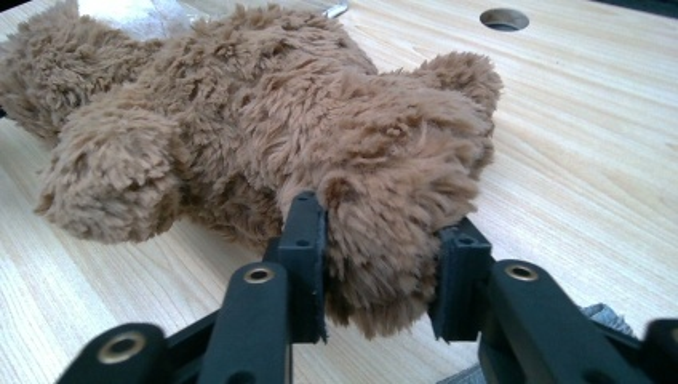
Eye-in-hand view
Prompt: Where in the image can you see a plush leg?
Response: x=392, y=216

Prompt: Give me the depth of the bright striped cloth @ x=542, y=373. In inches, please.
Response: I can't spot any bright striped cloth.

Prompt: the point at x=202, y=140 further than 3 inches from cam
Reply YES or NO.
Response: YES

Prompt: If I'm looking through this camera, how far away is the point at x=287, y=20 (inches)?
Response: 6.5 inches

